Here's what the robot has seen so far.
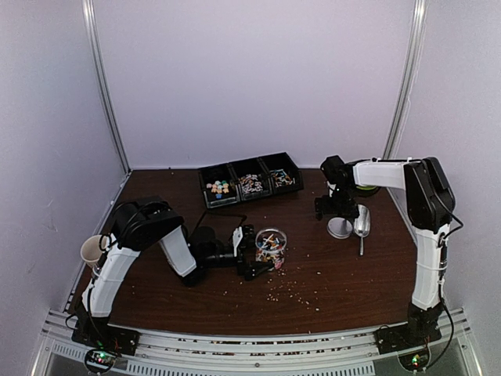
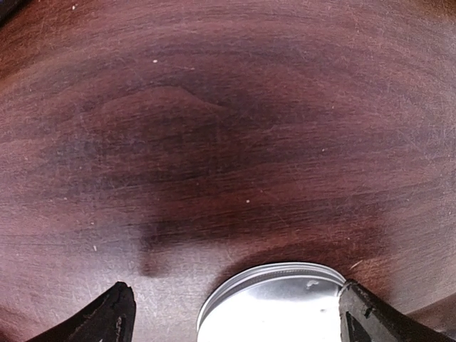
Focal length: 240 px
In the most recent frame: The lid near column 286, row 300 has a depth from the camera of 9.1 centimeters.
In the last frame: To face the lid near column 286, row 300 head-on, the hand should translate 2.2 centimeters to the right and 0.1 centimeters down.
